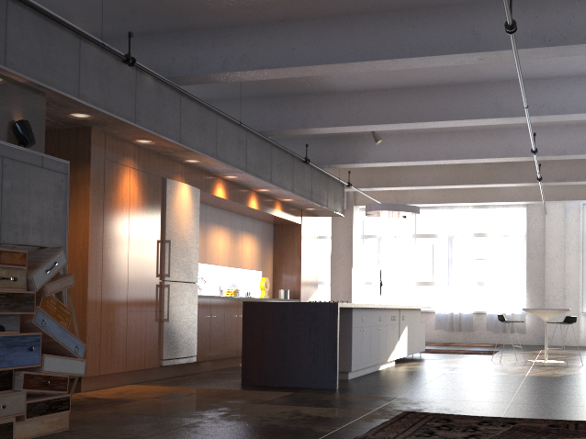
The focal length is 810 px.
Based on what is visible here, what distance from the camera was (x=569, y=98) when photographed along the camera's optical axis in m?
10.7

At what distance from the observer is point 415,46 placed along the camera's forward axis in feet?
27.7

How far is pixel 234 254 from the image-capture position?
13.4 m

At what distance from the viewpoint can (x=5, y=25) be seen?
6482 mm

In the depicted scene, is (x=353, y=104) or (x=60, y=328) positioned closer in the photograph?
(x=60, y=328)

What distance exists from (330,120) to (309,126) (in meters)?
0.31

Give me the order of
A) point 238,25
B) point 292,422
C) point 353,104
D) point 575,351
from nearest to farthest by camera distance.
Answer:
point 292,422
point 238,25
point 353,104
point 575,351

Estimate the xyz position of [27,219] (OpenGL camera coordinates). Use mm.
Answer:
(-2145, 0, -6614)

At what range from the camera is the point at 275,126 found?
12.0 metres

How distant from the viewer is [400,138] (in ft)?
47.1

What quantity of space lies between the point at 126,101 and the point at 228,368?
484cm

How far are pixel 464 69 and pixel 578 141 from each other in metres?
3.85

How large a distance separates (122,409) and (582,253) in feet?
56.4

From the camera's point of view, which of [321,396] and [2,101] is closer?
[2,101]

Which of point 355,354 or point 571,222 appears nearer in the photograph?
point 355,354

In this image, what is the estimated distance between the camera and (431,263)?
22.5 metres

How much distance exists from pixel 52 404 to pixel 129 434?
1.91 ft

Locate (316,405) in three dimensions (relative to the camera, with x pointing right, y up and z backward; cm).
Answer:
(22, -171, -736)

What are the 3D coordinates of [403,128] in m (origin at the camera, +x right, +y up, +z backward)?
(1.57, 1.29, -11.66)

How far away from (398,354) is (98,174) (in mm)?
6216

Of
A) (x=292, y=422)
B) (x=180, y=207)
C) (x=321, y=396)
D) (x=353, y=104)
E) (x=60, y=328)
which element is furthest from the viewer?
(x=353, y=104)

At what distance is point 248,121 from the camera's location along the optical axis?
39.8ft

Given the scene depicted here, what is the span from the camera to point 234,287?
45.9 feet
